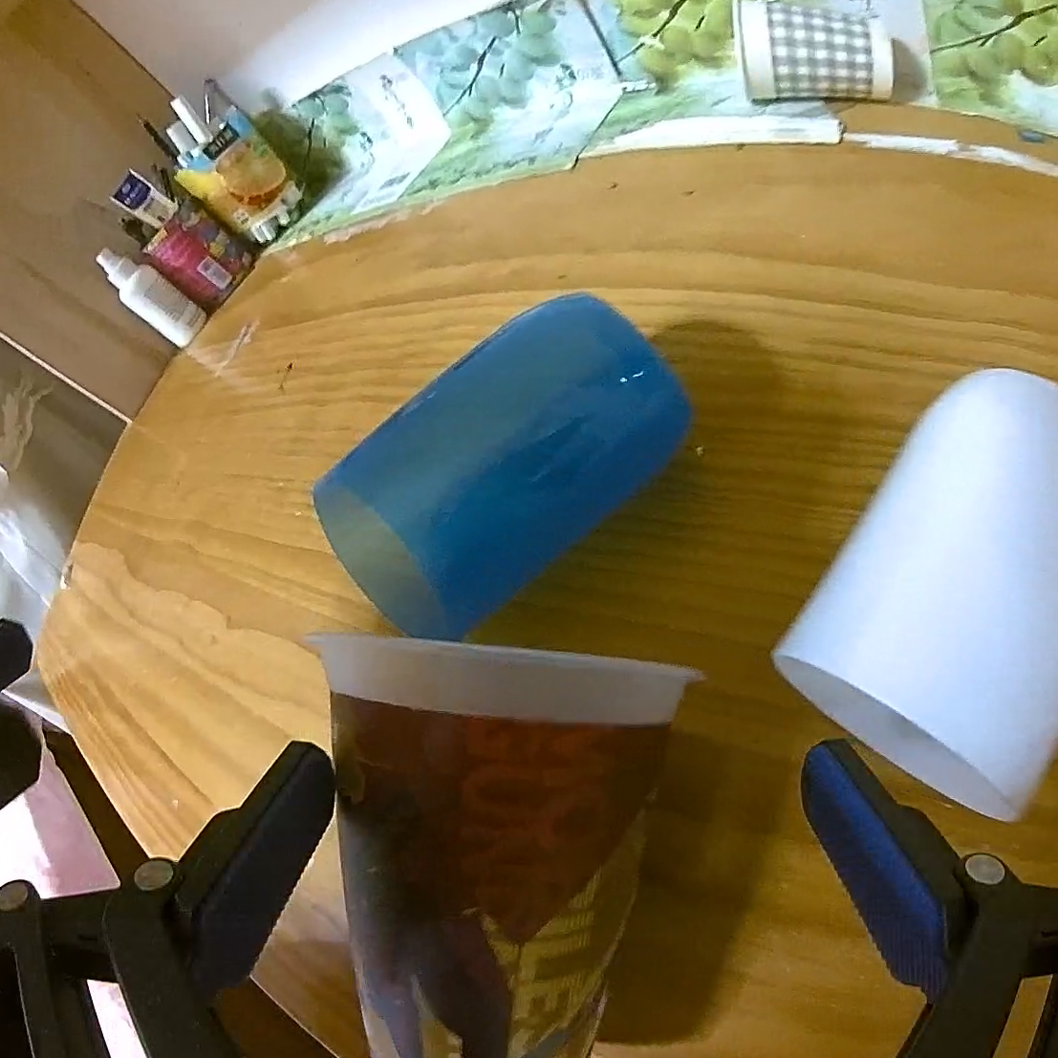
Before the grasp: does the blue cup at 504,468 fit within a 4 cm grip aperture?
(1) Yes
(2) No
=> (2) No
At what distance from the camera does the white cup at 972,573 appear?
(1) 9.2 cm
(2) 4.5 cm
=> (1) 9.2 cm
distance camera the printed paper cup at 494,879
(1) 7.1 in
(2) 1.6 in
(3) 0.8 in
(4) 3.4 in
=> (4) 3.4 in
